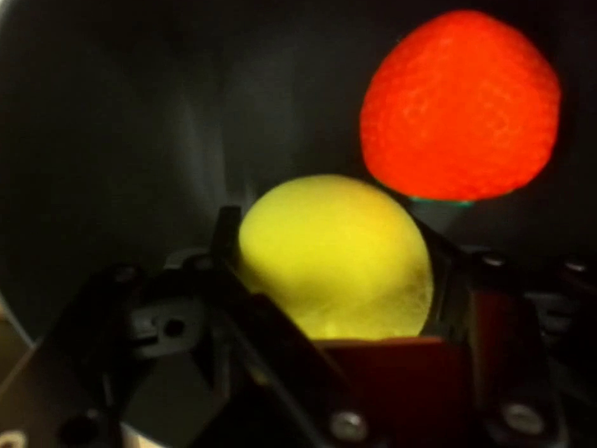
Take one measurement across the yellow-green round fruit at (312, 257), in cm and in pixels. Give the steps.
Real span: about 5.4 cm
Opposite edges: (239, 257), (430, 257)
Span in the image = 430 - 239 = 191 px
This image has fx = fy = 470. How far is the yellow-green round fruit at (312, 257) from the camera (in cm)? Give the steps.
Distance = focal length * real span / span in the image = 470 * 5.4 / 191 = 13.3 cm
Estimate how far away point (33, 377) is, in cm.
8.4
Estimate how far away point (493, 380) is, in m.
0.073
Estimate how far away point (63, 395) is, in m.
0.080
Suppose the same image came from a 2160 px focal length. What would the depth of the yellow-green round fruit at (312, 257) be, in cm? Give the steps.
Distance = focal length * real span / span in the image = 2160 * 5.4 / 191 = 61.1 cm
